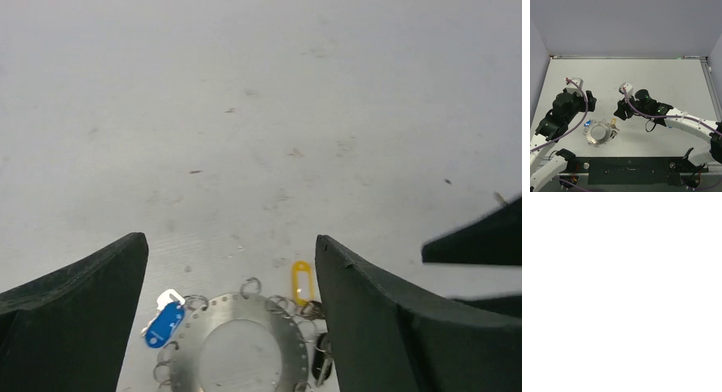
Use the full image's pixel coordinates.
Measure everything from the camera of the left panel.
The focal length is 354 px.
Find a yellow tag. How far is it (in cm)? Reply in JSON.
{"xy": [301, 281], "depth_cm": 38.6}
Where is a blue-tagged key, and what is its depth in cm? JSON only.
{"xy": [164, 324], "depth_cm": 35.2}
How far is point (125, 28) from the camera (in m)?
0.452
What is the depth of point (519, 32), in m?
0.563
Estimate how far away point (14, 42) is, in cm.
42.2
